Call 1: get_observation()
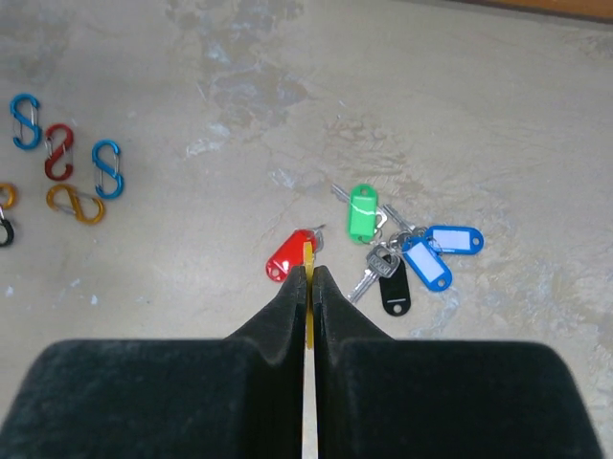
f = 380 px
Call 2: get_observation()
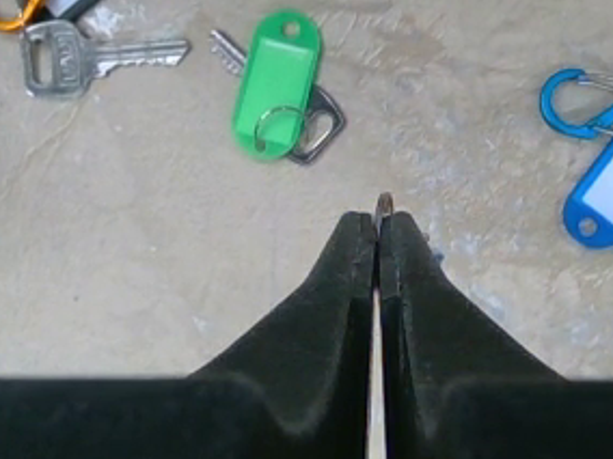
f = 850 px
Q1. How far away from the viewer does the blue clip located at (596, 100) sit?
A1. 27.1 centimeters

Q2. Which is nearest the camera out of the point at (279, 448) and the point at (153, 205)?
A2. The point at (279, 448)

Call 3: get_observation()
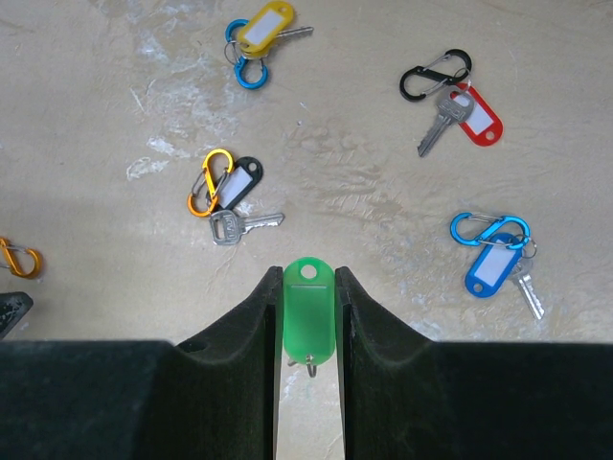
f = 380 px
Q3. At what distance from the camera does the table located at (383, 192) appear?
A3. 26.4 centimeters

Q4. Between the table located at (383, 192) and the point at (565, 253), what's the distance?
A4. 13.1 centimeters

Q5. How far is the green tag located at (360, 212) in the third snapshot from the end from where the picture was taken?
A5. 30.3 centimeters

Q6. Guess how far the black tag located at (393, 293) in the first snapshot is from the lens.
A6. 29.4 centimeters

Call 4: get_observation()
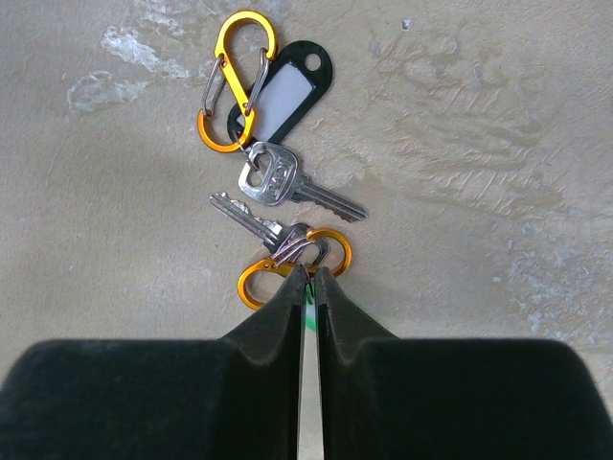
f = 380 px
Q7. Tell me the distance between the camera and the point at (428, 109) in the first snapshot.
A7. 32.2 centimeters

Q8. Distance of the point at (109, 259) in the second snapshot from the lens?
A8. 28.4 centimeters

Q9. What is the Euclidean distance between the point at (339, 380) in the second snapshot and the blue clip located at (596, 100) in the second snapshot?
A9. 22.1 centimeters

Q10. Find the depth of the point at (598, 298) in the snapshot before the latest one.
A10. 25.4 centimeters

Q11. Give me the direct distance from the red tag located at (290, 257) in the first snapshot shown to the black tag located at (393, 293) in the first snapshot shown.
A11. 8.6 centimeters

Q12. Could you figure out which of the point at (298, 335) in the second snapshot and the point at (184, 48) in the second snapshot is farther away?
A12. The point at (184, 48) in the second snapshot

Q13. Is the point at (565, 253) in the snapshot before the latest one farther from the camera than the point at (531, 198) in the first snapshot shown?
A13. No

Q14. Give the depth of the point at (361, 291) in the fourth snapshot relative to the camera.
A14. 16.5 centimeters

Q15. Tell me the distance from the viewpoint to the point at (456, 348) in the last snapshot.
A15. 3.4 centimeters

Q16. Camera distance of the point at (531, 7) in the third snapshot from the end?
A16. 26.9 centimeters

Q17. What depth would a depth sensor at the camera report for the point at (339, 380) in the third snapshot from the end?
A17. 7.9 centimeters

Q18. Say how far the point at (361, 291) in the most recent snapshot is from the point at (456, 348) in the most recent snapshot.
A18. 13.2 centimeters

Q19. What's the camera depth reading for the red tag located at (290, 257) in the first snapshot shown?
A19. 30.0 centimeters

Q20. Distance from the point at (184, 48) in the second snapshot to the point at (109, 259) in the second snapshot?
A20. 7.3 centimeters

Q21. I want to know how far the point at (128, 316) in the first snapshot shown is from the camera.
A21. 29.8 centimeters

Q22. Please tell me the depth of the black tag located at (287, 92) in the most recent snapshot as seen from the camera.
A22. 14.2 centimeters

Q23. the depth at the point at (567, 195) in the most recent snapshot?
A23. 15.2 centimeters

